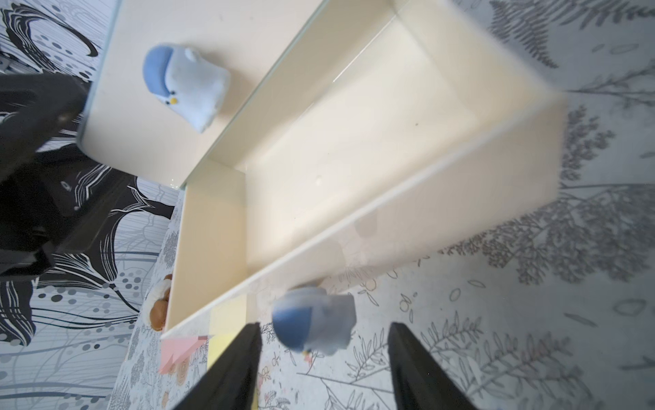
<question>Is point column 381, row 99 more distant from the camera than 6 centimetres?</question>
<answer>yes</answer>
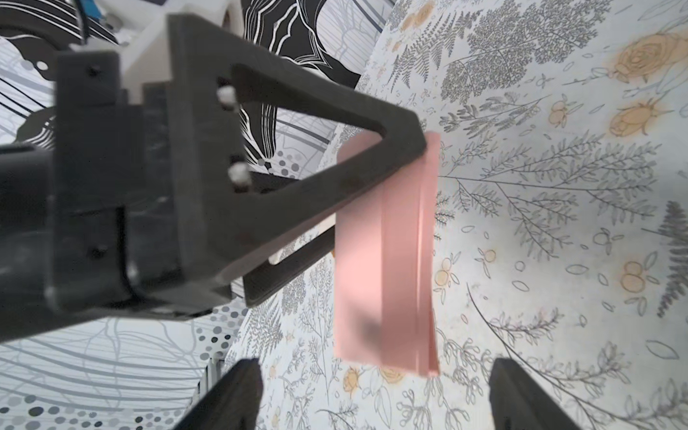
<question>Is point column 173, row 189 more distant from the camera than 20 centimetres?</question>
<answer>no</answer>
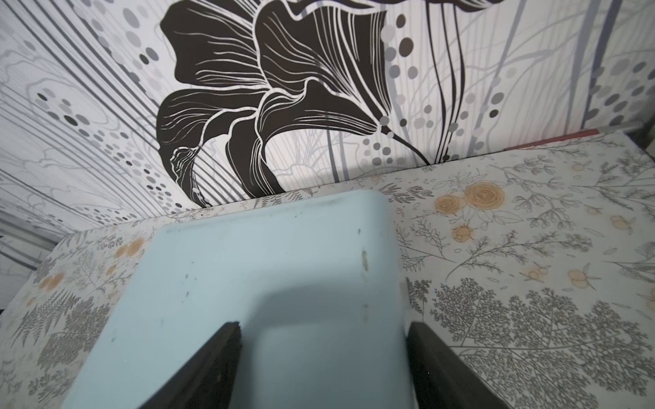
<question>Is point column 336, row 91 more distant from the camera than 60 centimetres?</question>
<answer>no</answer>
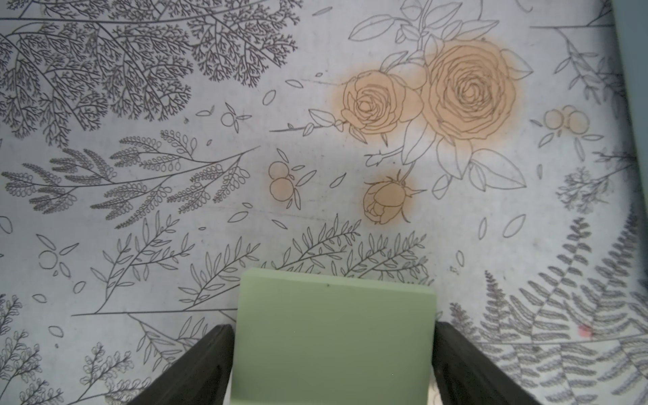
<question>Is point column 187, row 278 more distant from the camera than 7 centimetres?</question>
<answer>yes</answer>
